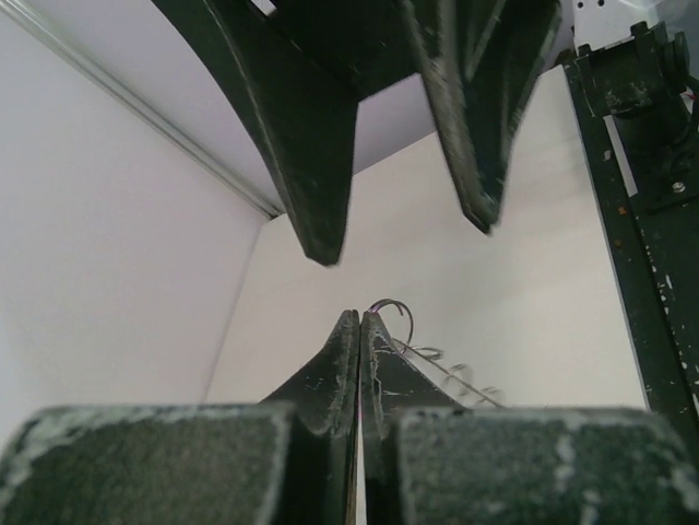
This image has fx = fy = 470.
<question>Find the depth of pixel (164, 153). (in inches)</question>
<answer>38.0in</answer>
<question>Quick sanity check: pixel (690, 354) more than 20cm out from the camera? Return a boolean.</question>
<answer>true</answer>
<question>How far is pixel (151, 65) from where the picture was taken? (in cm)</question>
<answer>88.0cm</answer>
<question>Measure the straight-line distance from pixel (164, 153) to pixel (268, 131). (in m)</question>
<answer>0.903m</answer>
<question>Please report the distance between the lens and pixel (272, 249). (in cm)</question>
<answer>100.4cm</answer>
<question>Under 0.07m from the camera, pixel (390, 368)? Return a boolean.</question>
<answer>false</answer>
